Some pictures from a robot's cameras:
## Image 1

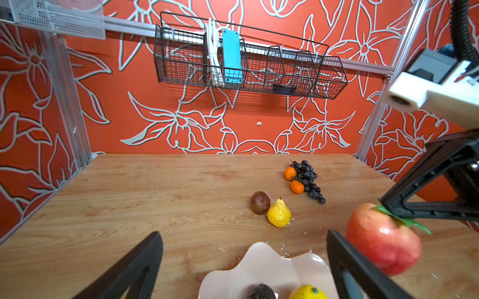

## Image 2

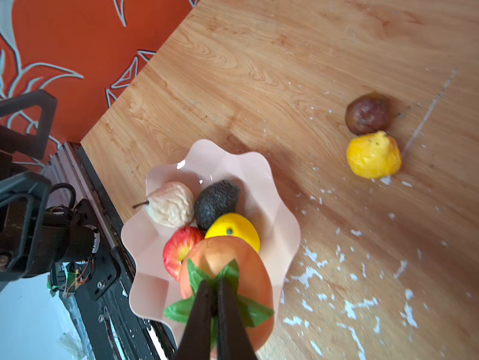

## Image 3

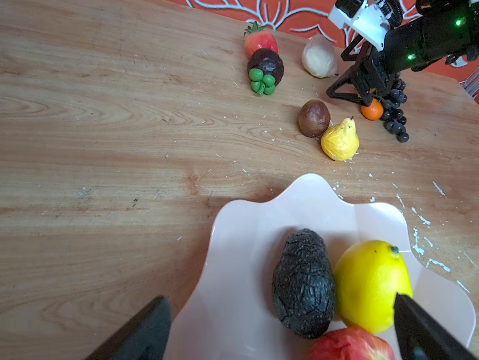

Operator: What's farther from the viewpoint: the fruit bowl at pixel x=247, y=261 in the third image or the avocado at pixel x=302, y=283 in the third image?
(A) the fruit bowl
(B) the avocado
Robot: (A) the fruit bowl
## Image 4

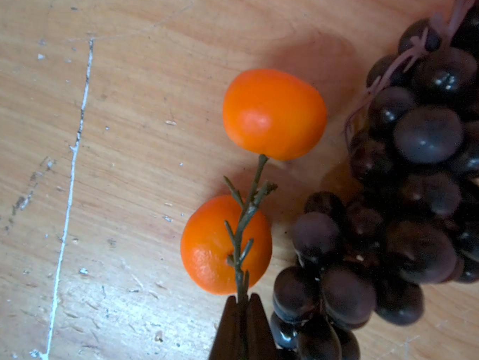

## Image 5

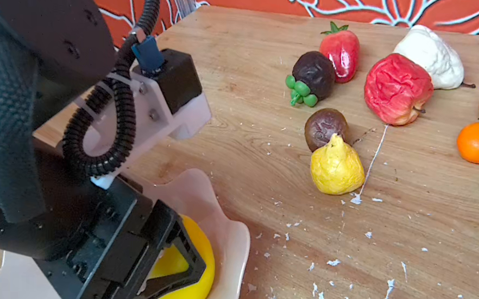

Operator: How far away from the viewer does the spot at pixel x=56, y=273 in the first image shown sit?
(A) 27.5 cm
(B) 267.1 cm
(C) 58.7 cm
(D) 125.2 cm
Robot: (A) 27.5 cm
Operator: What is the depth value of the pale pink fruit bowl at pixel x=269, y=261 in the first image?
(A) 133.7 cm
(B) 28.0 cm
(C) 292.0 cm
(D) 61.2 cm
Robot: (B) 28.0 cm
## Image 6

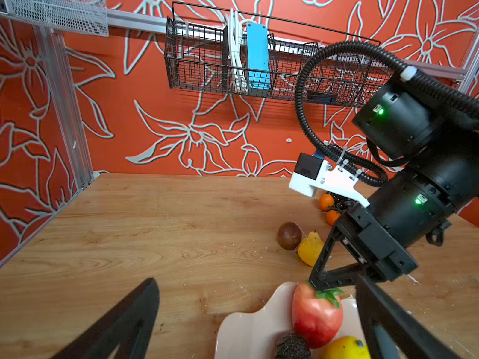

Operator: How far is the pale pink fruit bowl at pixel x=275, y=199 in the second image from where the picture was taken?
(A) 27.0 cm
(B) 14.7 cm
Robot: (A) 27.0 cm
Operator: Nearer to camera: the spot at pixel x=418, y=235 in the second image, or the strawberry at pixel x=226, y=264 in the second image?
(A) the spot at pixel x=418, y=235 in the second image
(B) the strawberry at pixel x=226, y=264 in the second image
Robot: (B) the strawberry at pixel x=226, y=264 in the second image
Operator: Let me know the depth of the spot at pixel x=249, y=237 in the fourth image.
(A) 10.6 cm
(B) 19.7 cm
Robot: (A) 10.6 cm
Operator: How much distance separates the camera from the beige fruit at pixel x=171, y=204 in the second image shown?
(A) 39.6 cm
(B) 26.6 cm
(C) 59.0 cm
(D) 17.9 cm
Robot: (B) 26.6 cm
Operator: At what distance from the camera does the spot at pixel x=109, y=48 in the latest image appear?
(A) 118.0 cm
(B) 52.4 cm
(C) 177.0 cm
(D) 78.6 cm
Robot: (B) 52.4 cm
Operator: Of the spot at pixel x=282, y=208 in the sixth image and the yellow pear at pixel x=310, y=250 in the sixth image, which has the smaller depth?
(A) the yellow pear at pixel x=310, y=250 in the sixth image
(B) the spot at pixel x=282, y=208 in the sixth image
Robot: (A) the yellow pear at pixel x=310, y=250 in the sixth image
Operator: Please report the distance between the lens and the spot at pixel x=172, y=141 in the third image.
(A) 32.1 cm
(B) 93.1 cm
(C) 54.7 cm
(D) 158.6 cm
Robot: (A) 32.1 cm
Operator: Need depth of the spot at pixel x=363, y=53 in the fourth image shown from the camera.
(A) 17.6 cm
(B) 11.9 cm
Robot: (B) 11.9 cm
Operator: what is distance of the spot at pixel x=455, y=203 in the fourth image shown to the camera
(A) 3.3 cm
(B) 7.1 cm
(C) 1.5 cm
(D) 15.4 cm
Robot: (B) 7.1 cm
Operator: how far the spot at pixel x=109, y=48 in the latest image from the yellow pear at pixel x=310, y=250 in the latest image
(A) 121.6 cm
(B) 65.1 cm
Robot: (B) 65.1 cm
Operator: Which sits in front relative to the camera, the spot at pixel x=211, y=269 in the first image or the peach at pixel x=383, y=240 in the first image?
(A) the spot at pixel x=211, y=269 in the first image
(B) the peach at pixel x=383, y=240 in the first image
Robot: (B) the peach at pixel x=383, y=240 in the first image
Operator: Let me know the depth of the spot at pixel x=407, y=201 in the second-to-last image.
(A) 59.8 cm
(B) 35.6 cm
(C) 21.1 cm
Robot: (B) 35.6 cm
